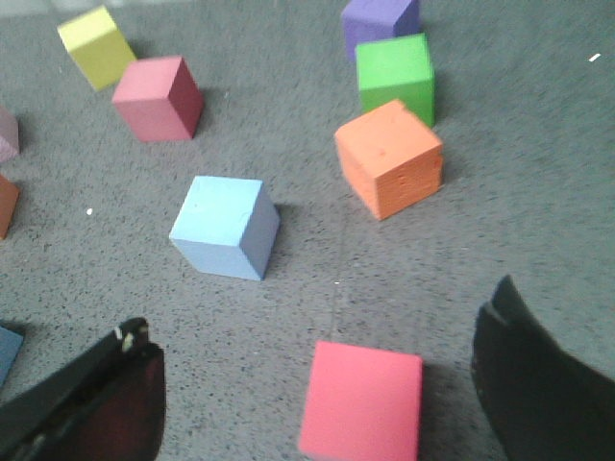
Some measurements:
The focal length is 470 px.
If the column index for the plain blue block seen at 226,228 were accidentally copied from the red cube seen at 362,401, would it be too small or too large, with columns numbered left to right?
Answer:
too large
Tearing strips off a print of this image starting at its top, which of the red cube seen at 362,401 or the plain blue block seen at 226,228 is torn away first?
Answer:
the plain blue block
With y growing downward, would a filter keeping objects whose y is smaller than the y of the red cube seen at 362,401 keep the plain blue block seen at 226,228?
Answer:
yes
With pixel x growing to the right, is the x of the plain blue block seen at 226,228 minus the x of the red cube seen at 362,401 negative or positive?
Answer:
negative
